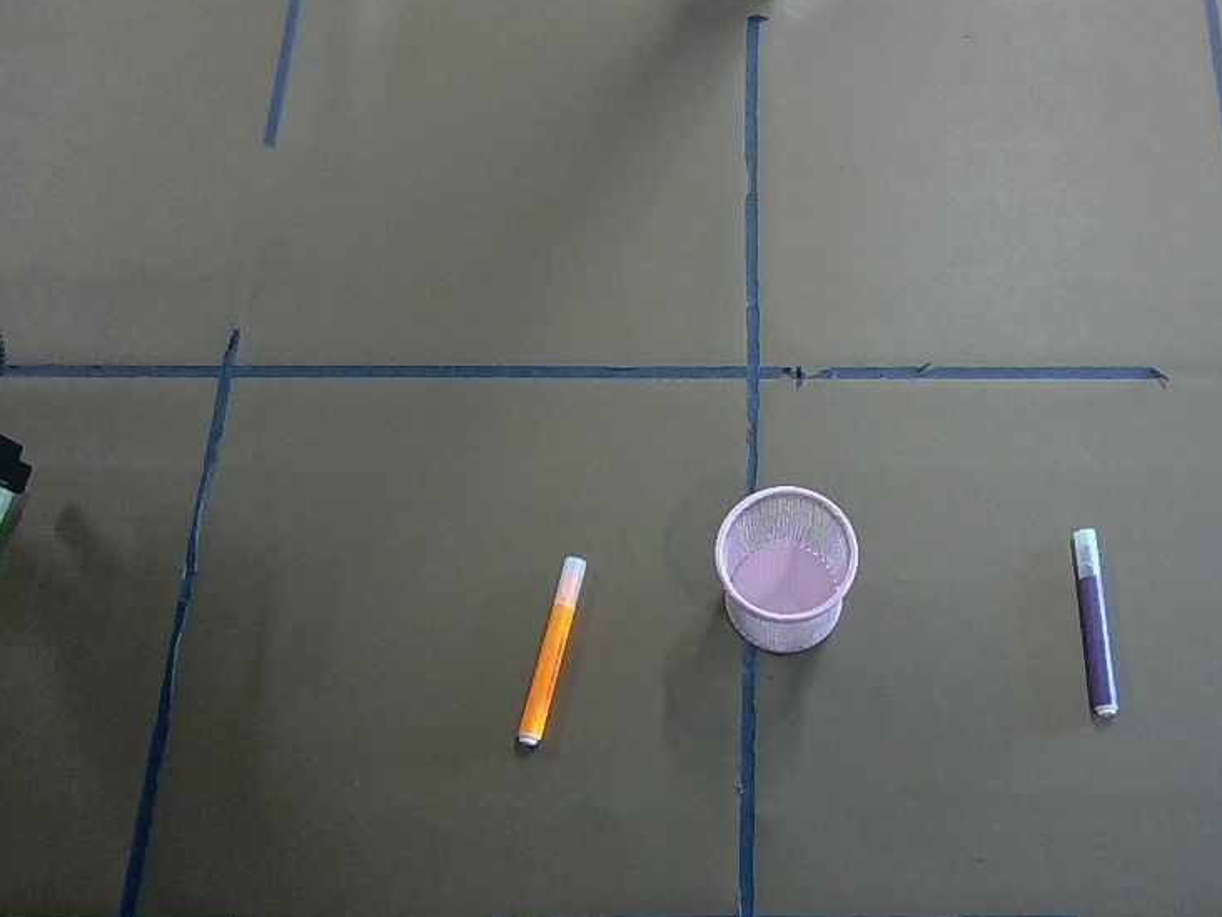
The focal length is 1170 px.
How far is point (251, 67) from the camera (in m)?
0.994
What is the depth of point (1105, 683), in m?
0.809
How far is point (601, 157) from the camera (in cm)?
97.0
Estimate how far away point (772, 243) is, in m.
0.941
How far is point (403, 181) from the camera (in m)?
0.958
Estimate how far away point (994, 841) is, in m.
0.784
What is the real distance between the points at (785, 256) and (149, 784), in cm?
59.9
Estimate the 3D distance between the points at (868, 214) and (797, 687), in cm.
39.1
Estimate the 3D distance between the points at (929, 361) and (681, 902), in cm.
43.6
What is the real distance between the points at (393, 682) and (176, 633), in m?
0.160
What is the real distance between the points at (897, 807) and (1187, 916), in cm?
19.9
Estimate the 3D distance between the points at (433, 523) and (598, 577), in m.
0.130
